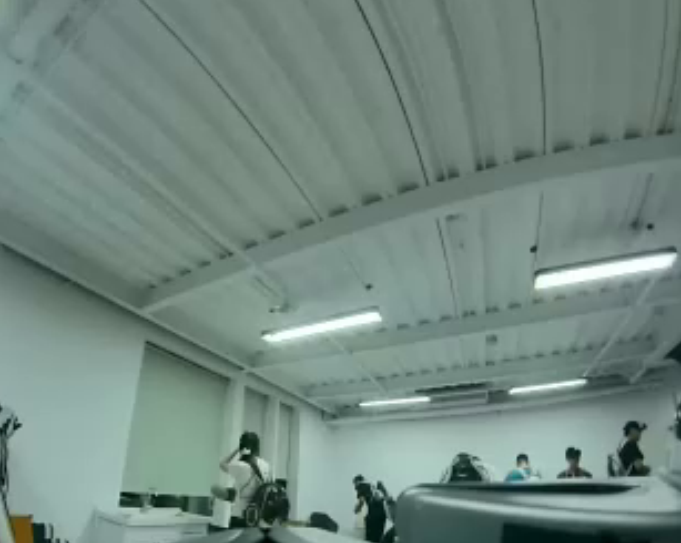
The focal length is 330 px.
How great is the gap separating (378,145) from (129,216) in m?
1.67

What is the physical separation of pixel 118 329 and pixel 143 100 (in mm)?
2117

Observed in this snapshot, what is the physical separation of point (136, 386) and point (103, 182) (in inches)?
74.55

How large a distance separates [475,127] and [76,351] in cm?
320.7

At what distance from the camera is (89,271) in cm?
236.7

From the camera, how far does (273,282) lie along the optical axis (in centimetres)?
282.6

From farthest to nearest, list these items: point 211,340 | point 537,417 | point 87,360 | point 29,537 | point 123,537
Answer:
1. point 537,417
2. point 211,340
3. point 87,360
4. point 123,537
5. point 29,537

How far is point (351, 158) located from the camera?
1.97m

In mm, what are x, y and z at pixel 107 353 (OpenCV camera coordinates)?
(-2048, 653, 2445)

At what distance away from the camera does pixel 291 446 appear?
4606 mm

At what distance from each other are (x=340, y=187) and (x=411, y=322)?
6.185 ft

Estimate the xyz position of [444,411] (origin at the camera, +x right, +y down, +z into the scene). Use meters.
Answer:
(1.639, 2.012, 4.814)

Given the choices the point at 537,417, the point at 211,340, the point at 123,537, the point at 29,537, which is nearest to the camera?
the point at 29,537

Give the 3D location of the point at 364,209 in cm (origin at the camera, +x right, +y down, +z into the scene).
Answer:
(15.7, -39.3, 222.0)

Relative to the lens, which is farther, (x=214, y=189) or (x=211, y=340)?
(x=211, y=340)

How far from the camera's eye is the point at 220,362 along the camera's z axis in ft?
12.82

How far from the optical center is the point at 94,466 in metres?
1.92

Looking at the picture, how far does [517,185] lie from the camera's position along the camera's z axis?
74.28 inches

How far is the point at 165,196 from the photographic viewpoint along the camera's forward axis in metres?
2.00

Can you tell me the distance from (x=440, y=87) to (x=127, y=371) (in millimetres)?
3155

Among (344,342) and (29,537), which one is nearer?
(29,537)

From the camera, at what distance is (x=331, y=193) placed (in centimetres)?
217.2

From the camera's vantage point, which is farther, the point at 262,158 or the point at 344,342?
the point at 344,342
